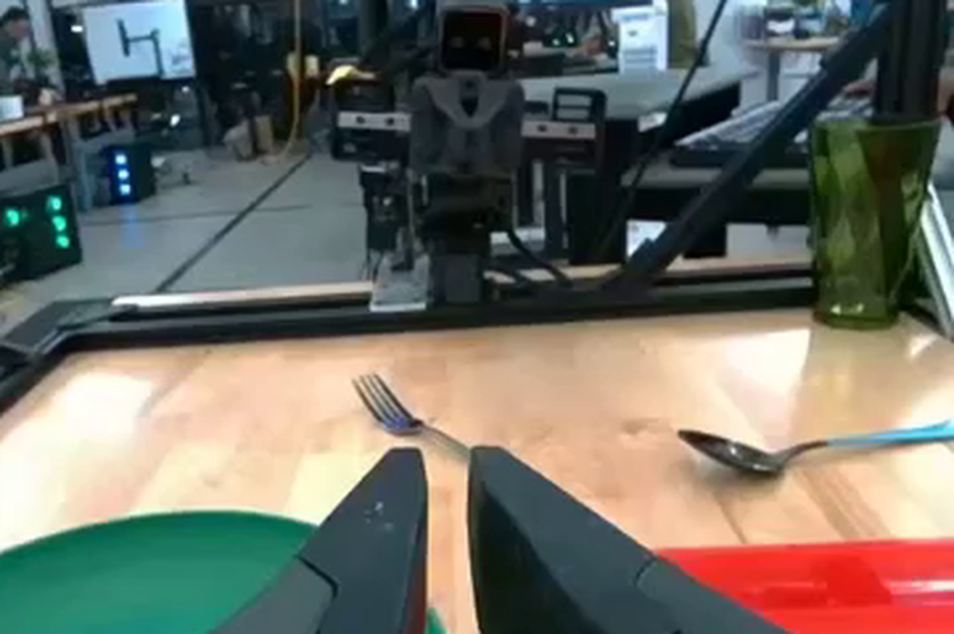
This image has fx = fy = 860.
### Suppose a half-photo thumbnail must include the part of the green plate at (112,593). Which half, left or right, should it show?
Left.

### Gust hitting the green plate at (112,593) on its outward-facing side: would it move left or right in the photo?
Right.

